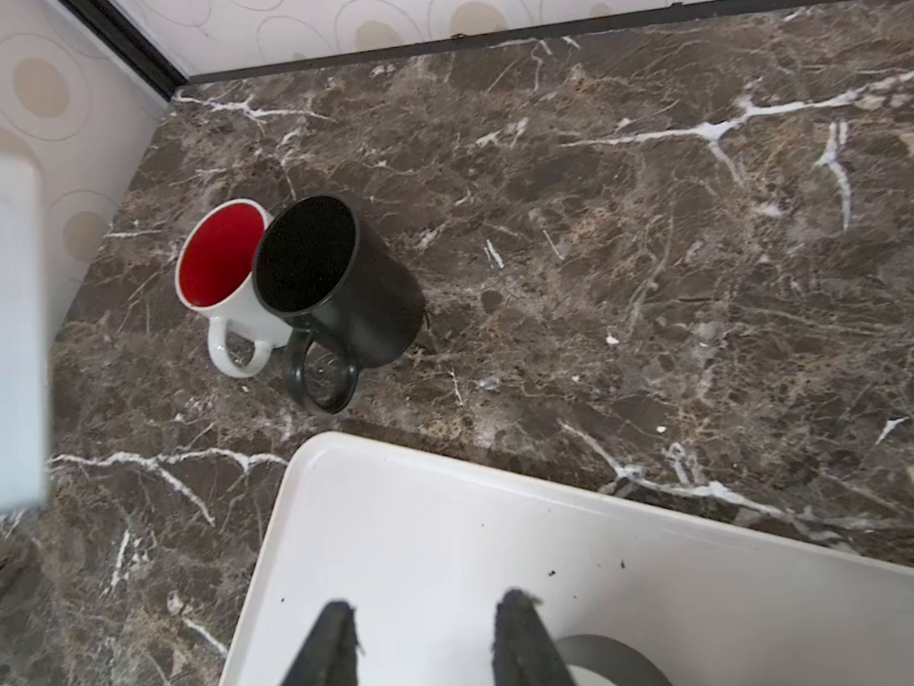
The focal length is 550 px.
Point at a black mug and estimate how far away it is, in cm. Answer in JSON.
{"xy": [342, 306], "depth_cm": 32.8}
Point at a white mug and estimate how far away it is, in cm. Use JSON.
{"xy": [223, 239], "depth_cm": 43.1}
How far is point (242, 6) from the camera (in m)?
0.584
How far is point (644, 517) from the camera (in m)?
0.286
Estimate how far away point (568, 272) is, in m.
0.366
